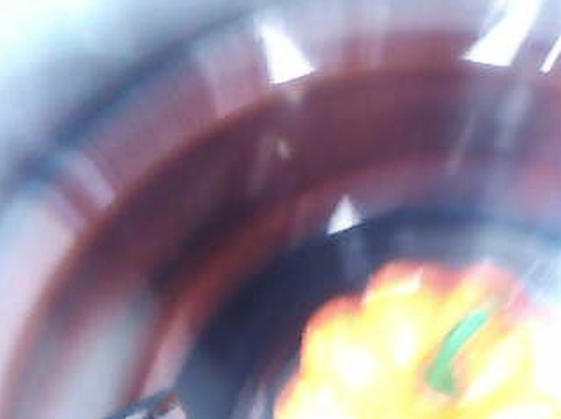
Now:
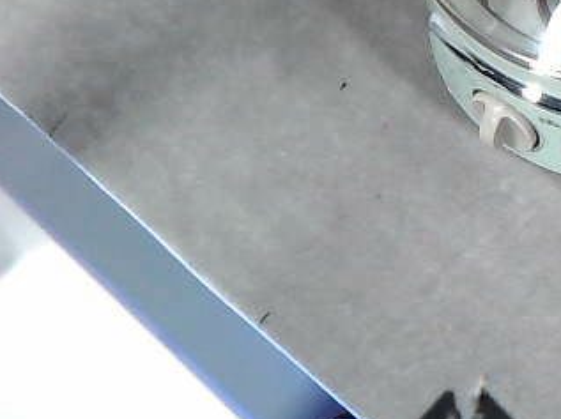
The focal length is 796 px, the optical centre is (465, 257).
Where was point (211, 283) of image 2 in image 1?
out of view
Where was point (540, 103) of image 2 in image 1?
out of view
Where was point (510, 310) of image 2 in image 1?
out of view
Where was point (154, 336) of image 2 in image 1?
out of view
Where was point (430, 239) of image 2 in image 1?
out of view
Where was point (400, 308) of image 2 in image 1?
out of view
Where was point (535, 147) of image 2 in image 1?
out of view
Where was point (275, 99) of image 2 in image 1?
out of view
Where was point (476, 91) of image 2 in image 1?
out of view
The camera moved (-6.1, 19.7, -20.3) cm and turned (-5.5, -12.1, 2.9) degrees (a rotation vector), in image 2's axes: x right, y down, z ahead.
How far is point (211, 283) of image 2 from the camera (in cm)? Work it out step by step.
Match in image 1: out of view, so can't triangulate
Depth by eye ≈ 50.0 cm
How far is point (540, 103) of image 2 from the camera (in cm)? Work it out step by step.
Match in image 1: out of view, so can't triangulate
Depth by eye ≈ 36.1 cm
